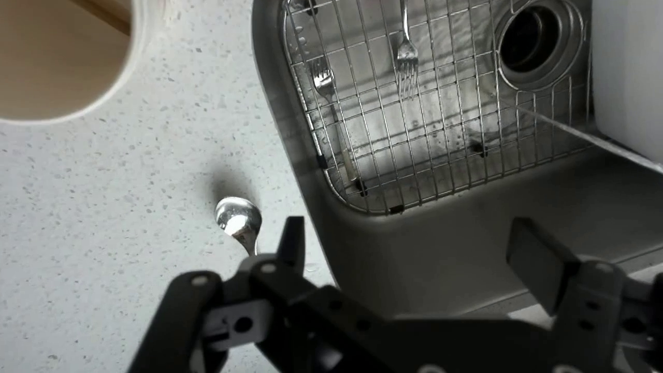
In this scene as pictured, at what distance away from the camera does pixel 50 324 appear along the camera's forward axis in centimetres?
31.4

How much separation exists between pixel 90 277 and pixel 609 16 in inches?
24.20

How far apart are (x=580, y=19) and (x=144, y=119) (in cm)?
54.1

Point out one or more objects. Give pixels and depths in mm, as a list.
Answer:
- sink (440, 259): 496 mm

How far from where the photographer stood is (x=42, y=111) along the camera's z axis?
0.139m

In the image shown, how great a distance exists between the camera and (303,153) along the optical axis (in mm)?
457

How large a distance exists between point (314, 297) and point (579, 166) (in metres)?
0.624

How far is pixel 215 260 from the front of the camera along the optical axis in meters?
0.314

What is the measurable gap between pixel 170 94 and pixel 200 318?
0.654 ft

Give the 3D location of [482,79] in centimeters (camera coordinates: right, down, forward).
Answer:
(20.3, -15.0, 52.2)

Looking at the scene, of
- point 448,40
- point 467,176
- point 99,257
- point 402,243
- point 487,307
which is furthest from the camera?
point 467,176

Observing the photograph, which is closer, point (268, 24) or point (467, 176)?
point (268, 24)

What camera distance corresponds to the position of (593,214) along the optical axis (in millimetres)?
494

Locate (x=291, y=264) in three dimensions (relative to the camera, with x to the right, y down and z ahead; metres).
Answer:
(-0.014, 0.025, 0.123)

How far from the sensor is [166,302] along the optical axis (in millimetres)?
97

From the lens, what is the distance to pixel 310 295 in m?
0.094

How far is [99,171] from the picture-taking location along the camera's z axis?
10.46 inches

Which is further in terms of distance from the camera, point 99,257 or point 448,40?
point 448,40
